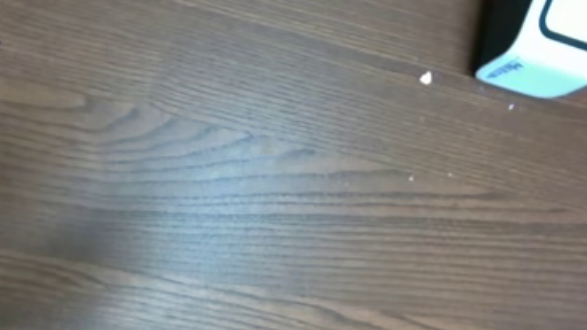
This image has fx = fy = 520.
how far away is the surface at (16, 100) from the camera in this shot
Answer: Approximately 36.0 cm.
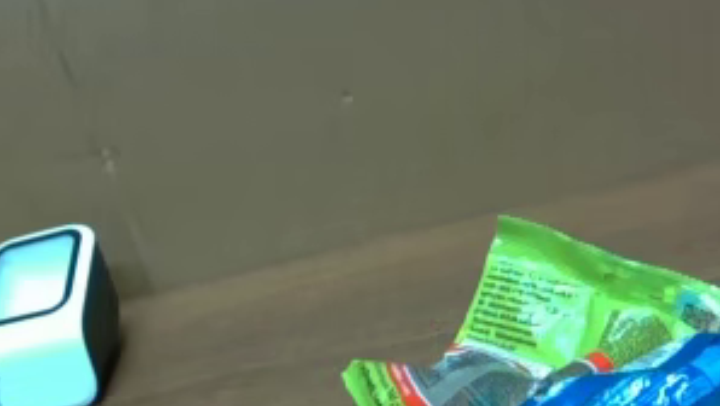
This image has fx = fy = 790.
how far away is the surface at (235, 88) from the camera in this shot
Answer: Approximately 58.7 cm.
